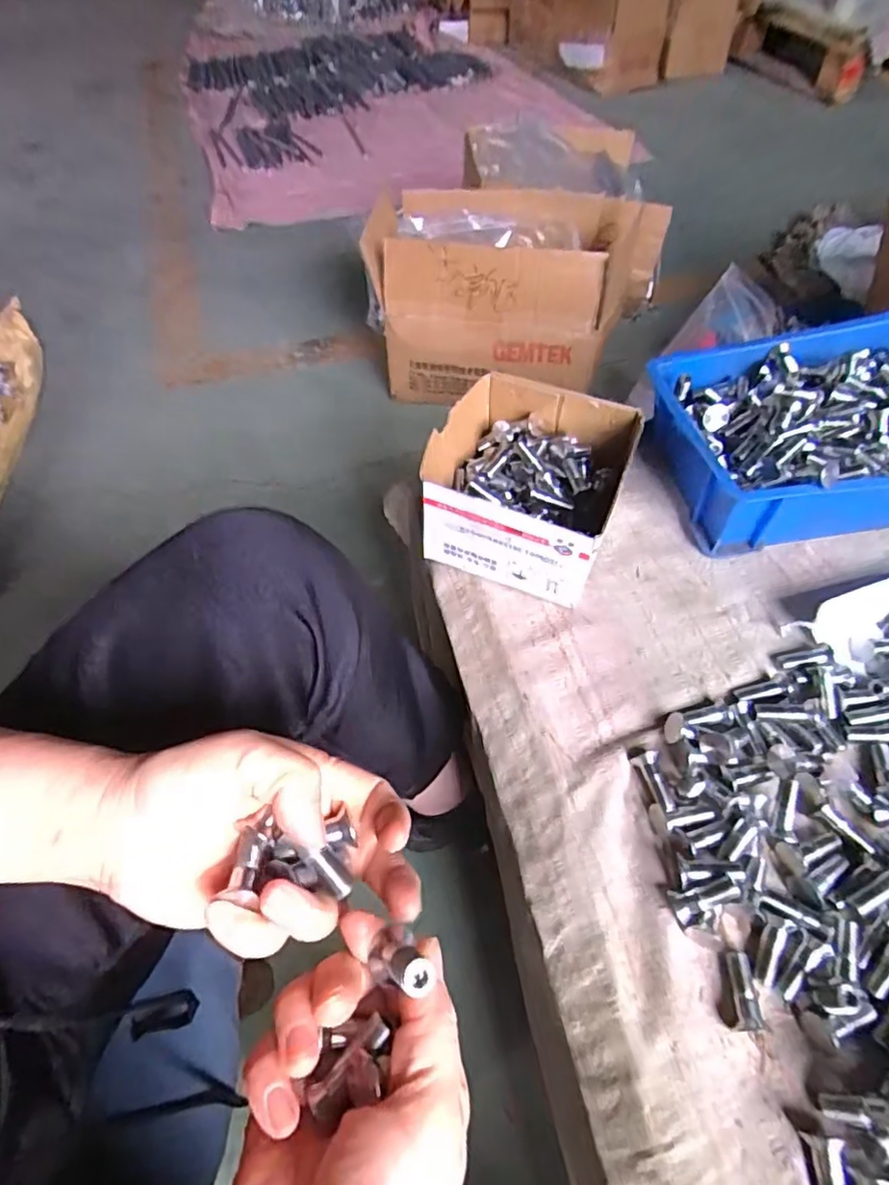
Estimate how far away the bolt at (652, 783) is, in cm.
37.5
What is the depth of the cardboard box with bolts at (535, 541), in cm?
48.2
